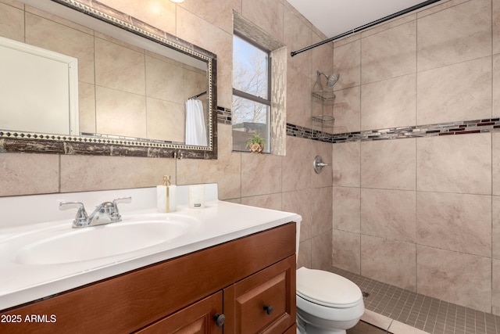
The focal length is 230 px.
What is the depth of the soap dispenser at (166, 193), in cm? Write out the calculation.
Edge pixels: (166, 175), (166, 212)
Real size ≈ 16.7 cm
Size in the image = 212 - 175 = 37 px
Distance = focal length * real size / size in the image = 230 * 16.7 / 37 = 103.8 cm
